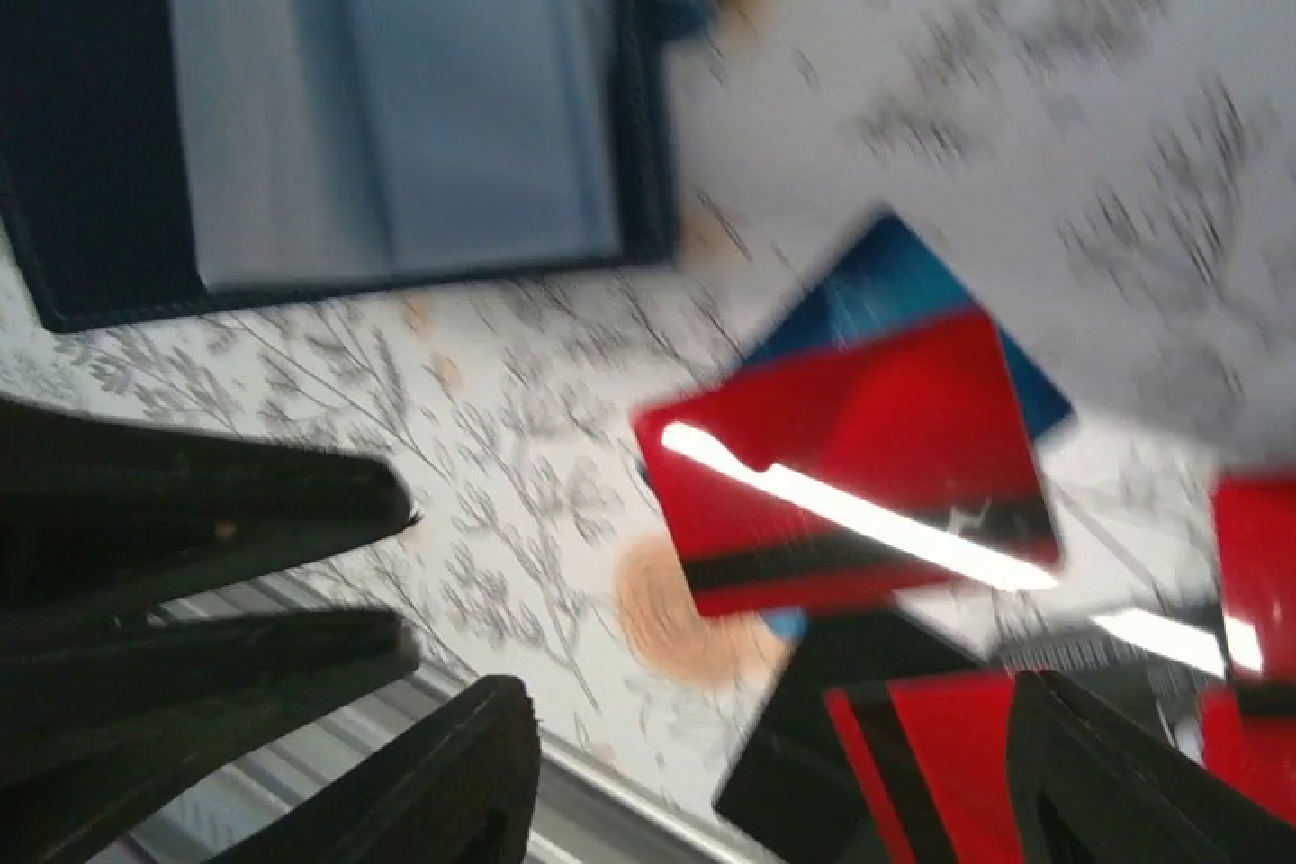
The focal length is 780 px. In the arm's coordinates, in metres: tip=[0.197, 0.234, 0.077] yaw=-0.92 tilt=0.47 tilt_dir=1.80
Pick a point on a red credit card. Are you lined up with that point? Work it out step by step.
Red credit card: pixel (843, 468)
Where the gripper would land: (929, 524)
Gap right in the image: about -0.018 m
Gap up in the image: about 0.010 m
Image right, in the arm's axes = (cos(yaw), sin(yaw)) = (cos(-0.92), sin(-0.92)) = (0.606, -0.796)
Image up, in the arm's axes = (-sin(yaw), cos(yaw)) = (0.796, 0.606)
Move = gap right * image right + gap up * image up = -0.018 * (0.606, -0.796) + 0.010 * (0.796, 0.606) = (-0.003, 0.020) m
New position = tip + move = (0.197, 0.234) + (-0.003, 0.020) = (0.194, 0.254) m
Distance to move = sqrt((-0.003)^2 + 0.020^2) = 0.02022 m
Lined up (within 0.02 m)? 0.02022 >= 0.02, so no
